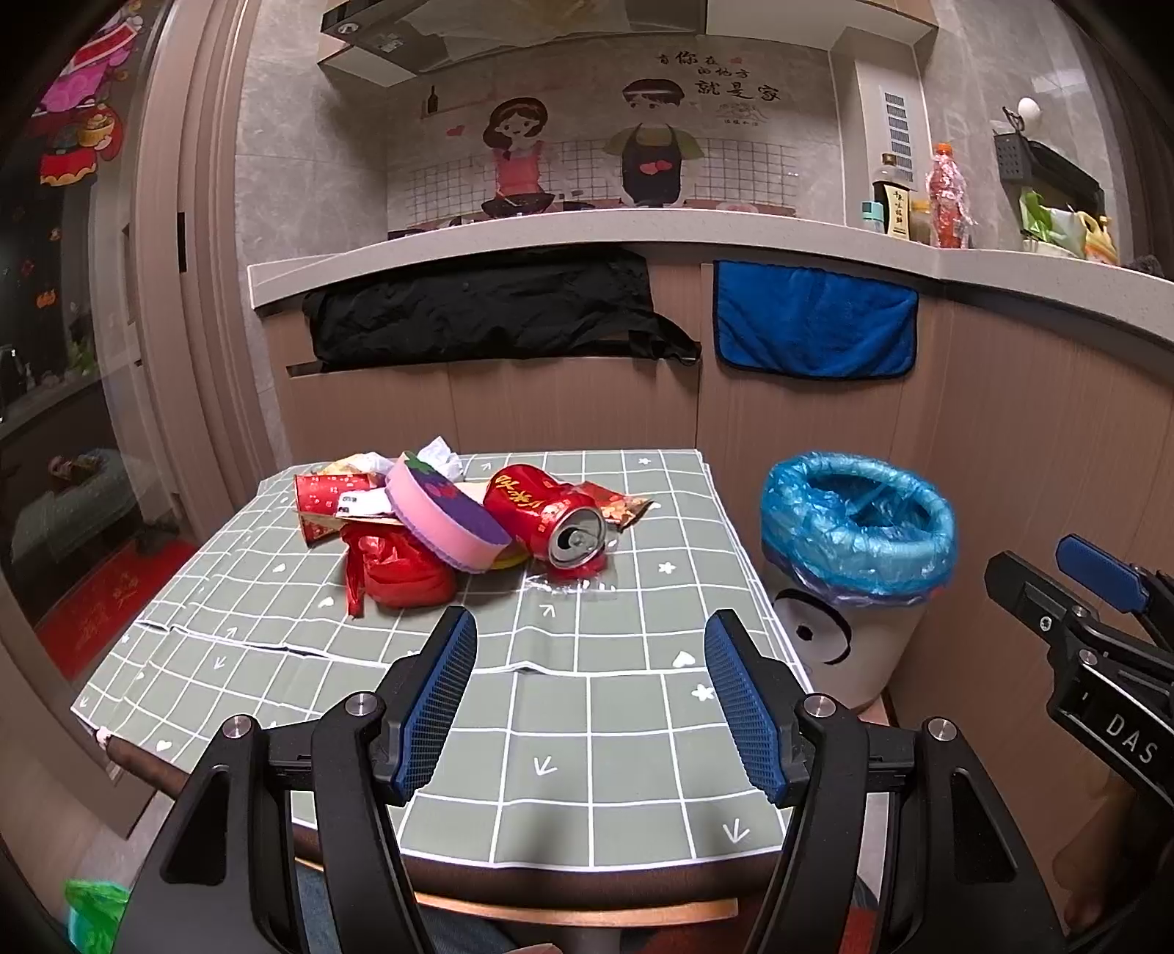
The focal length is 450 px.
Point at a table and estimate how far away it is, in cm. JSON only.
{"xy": [588, 734], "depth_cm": 23.7}
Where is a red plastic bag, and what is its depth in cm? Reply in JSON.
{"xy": [400, 569], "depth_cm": 30.5}
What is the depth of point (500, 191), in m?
1.078
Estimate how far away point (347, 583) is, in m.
0.325
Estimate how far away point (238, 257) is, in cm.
65.8
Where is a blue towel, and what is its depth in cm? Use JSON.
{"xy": [815, 320], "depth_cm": 59.4}
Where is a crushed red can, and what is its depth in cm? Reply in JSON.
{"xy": [547, 518], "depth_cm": 32.7}
